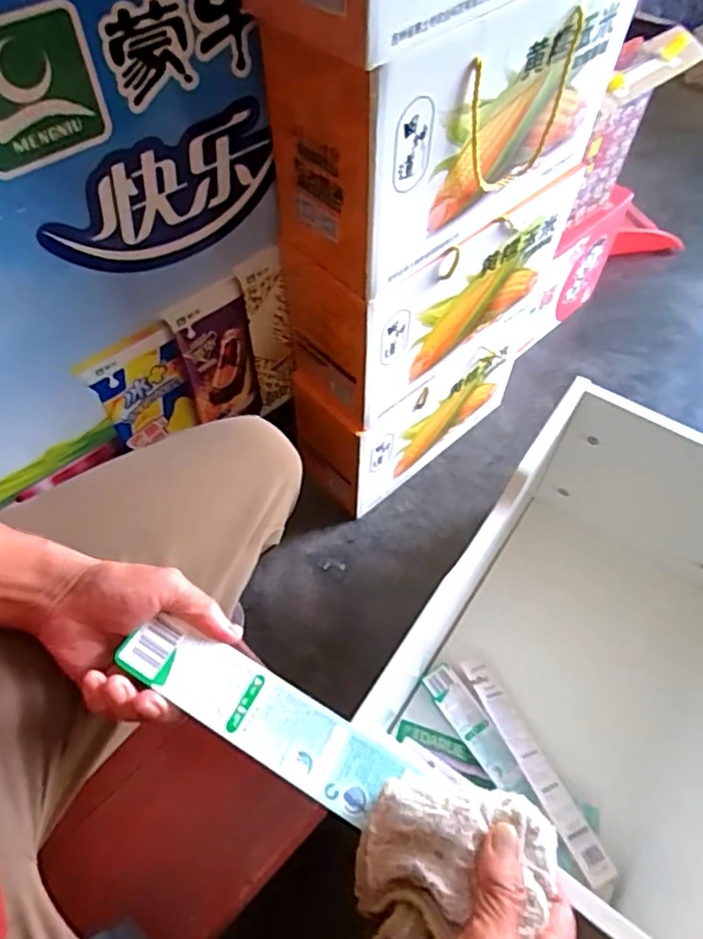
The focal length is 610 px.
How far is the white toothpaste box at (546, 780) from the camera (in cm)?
68.1
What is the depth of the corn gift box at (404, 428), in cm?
93.4
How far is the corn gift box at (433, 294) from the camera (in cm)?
76.3
